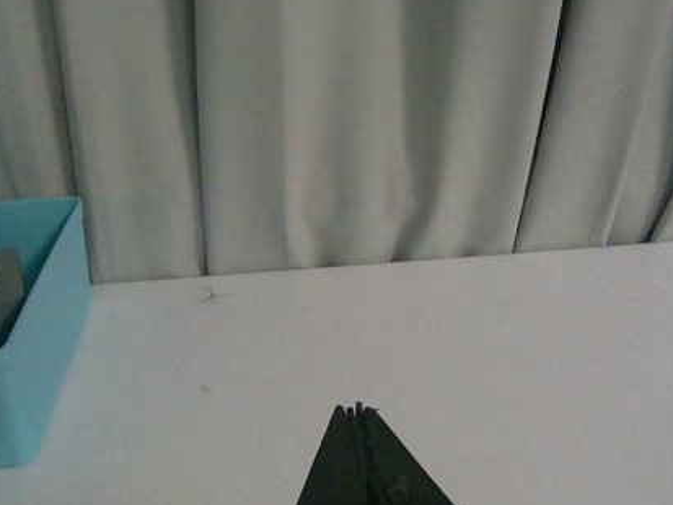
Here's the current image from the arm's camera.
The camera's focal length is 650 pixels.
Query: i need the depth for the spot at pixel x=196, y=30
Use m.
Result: 0.531 metres
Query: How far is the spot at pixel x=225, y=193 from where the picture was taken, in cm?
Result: 60.4 centimetres
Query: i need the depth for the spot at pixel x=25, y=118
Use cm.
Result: 52.7 centimetres
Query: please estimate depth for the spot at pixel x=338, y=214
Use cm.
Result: 64.9 centimetres
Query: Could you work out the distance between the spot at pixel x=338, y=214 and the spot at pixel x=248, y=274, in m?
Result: 0.108 metres
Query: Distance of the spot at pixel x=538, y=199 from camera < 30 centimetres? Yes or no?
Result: no
